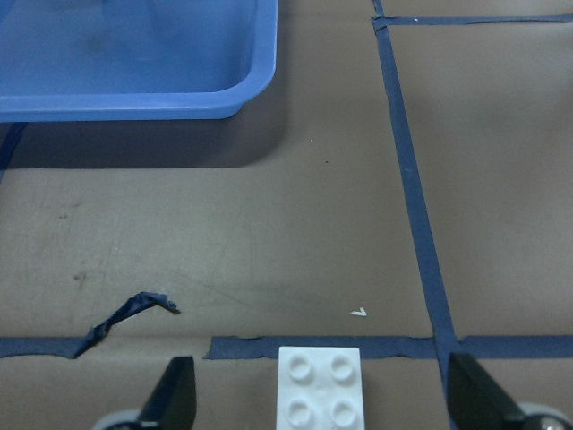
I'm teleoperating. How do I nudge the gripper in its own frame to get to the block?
left: 0.1cm / down: 0.7cm / back: 0.8cm
